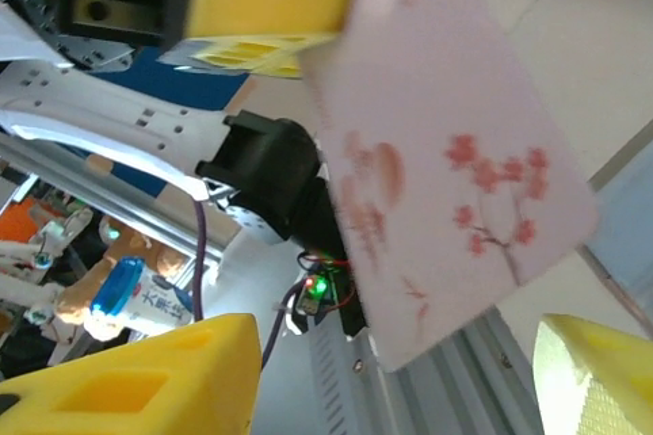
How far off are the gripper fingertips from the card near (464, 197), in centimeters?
around 3.2 centimeters
